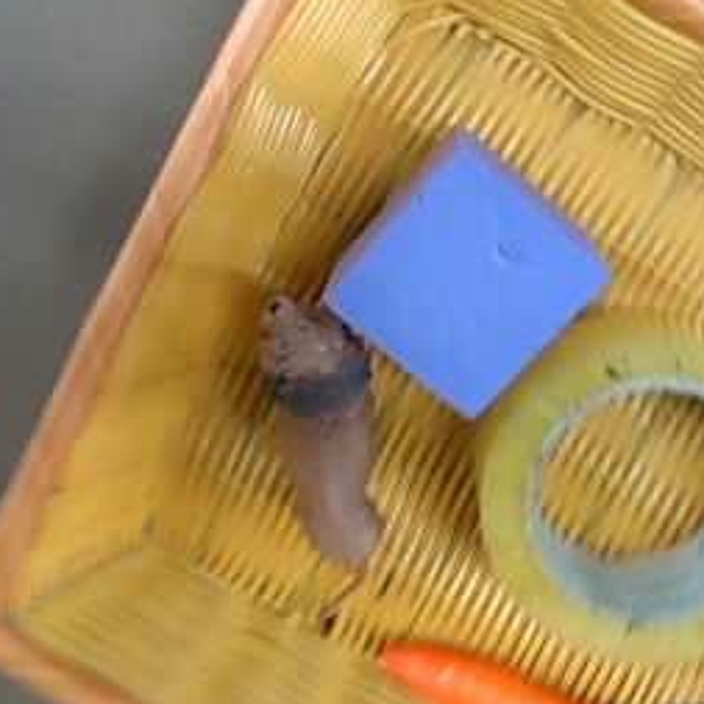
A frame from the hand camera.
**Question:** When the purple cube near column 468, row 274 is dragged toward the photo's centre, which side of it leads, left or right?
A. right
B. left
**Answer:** B.

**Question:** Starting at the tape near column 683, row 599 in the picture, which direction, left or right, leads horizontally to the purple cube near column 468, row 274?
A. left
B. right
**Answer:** A.

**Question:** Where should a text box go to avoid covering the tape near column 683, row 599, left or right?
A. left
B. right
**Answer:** A.

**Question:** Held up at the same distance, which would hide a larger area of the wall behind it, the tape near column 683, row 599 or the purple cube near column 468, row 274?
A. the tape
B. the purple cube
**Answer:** A.

